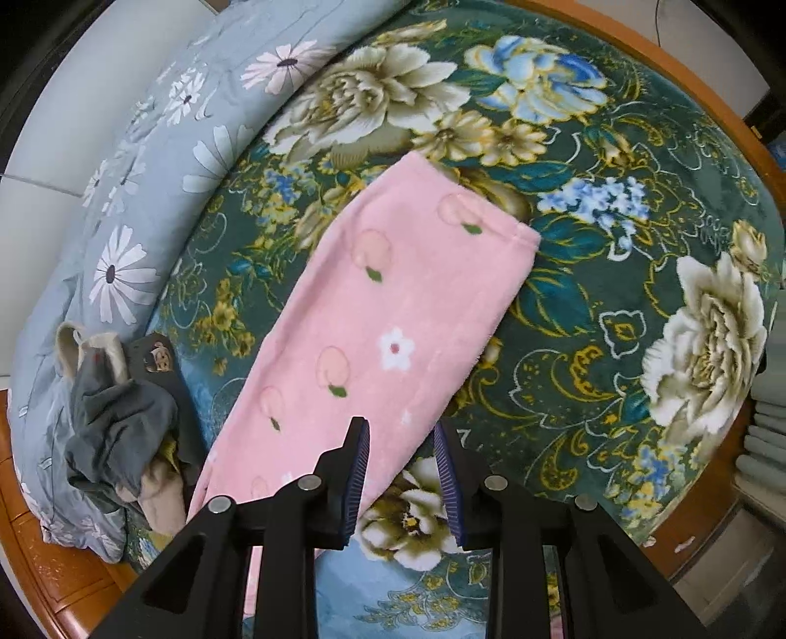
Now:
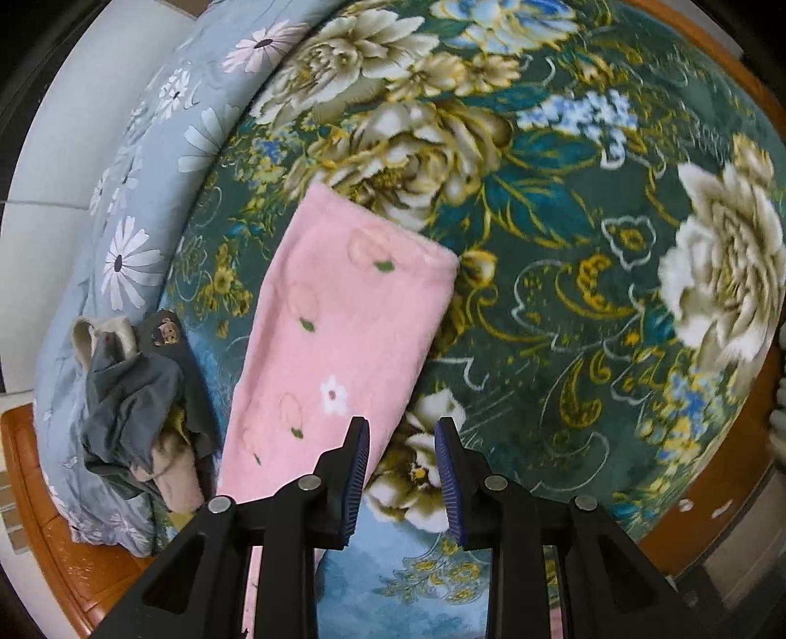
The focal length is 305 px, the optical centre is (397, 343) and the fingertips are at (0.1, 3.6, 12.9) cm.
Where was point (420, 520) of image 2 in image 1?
[408, 560]
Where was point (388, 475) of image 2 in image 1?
[382, 521]
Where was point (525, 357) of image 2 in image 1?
[516, 432]
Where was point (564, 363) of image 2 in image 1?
[549, 438]
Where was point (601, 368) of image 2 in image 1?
[581, 443]
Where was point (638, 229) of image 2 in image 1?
[631, 322]
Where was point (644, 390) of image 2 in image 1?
[616, 460]
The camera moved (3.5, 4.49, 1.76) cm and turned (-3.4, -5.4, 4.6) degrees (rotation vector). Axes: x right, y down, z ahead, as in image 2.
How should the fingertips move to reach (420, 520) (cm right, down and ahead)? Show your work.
Match in image 1: (408, 560)
Lens distortion: too large to triangulate
Estimated depth: about 27.4 cm
Right of the camera: about 2.4 cm
Down from the camera: about 18.2 cm
Offset = (right, down, depth) - fingertips = (2.4, 18.2, 27.4) - (0.1, 3.6, 12.9) = (2.3, 14.6, 14.5) cm
Between the fingers? no
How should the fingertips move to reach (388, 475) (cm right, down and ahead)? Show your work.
Match in image 1: (382, 521)
Lens distortion: noticeable, but triangulation still works here
With the camera's turn undone = (382, 521) rotated by (3.4, 5.4, -4.6) degrees = (424, 497)
Disparity in x = 424 - 388 = 36 px
Pixels from centre = 424 - 397 = 27 px
Depth = (focal length * move right - pixels from centre * move ahead) / disparity = (305 * 3.5 - 27 * 1.76) / 36 = (1067.5 - 47.52) / 36 = 1019.98 / 36 = 28.3 cm
Right of the camera: about -0.8 cm
Down from the camera: about 13.1 cm
Offset = (right, down, depth) - fingertips = (-0.8, 13.1, 28.3) - (0.1, 3.6, 12.9) = (-0.9, 9.5, 15.4) cm
Between the fingers? no
